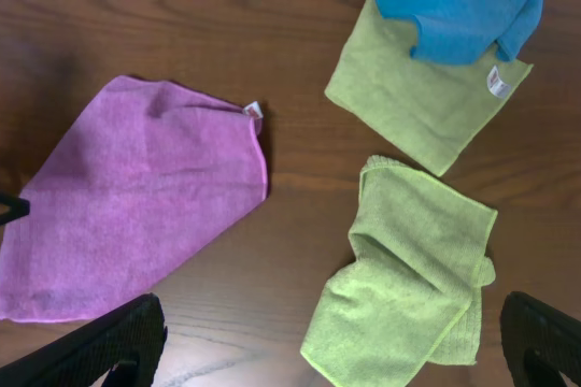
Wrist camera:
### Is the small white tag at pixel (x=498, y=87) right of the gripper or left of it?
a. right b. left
a

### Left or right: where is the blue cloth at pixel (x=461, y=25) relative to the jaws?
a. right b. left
a

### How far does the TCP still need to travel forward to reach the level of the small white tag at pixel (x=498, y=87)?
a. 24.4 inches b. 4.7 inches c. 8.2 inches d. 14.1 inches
d

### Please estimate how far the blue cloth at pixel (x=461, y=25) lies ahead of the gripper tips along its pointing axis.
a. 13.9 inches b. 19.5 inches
a

